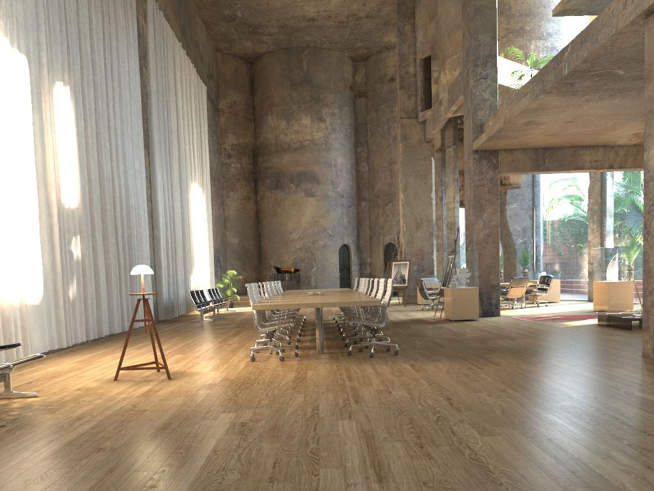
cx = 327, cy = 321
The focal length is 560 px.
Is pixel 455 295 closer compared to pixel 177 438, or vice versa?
pixel 177 438

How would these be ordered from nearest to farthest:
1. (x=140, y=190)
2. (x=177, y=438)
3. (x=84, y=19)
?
1. (x=177, y=438)
2. (x=84, y=19)
3. (x=140, y=190)

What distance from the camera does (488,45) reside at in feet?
41.8

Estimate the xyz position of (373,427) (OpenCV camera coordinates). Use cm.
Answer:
(33, 75, 398)

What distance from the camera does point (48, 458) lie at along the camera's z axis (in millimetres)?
3536

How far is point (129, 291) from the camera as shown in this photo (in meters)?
12.5

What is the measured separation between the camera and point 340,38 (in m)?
24.8

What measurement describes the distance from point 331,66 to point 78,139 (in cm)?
1894

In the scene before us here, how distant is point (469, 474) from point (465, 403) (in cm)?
166

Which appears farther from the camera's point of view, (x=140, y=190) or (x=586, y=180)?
(x=586, y=180)

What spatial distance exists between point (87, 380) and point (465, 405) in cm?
427

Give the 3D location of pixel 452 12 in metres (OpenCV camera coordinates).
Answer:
(3.67, -9.04, 16.43)

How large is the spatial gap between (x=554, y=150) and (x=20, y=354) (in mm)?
11671

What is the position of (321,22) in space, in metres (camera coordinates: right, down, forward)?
(-0.22, -12.37, 23.26)

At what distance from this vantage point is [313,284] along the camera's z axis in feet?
86.9

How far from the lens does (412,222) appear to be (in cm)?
1993

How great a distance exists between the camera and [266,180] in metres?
26.9

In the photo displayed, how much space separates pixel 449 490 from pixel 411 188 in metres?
18.1

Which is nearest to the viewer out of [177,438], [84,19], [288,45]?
[177,438]

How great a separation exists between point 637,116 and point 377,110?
17950 millimetres

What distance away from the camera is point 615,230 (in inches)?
1326

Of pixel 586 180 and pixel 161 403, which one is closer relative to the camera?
pixel 161 403

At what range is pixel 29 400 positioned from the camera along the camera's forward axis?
5354mm
